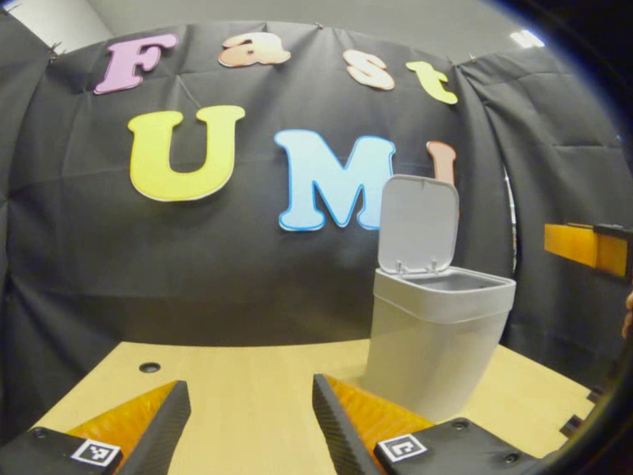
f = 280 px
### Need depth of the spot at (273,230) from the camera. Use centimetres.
The depth is 61.9 cm.

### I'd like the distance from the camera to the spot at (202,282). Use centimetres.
The spot at (202,282) sits about 57.4 cm away.

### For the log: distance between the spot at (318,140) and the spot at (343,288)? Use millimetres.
About 415 mm, straight-line.

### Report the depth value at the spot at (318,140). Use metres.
Depth: 0.616 m.

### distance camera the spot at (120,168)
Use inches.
About 20.6 in.

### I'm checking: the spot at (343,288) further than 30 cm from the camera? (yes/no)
Yes

